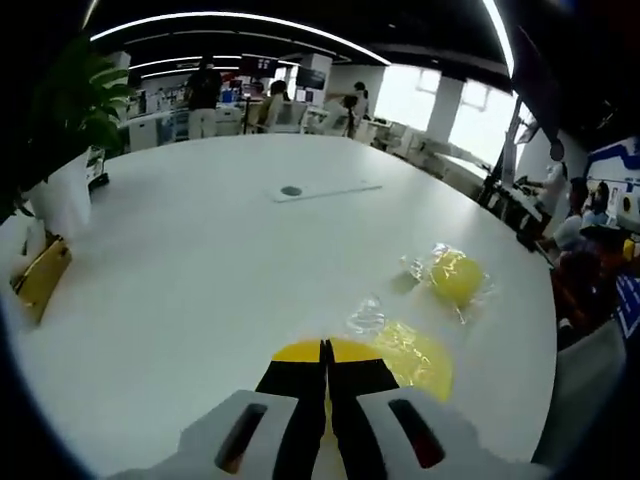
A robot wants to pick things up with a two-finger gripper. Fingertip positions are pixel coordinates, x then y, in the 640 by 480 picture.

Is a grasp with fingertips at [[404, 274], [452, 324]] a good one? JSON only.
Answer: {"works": false, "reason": "misses"}

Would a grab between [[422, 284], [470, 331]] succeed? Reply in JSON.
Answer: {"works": false, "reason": "slips"}

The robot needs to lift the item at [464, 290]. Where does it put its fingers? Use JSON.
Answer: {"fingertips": [[427, 263], [473, 301]]}

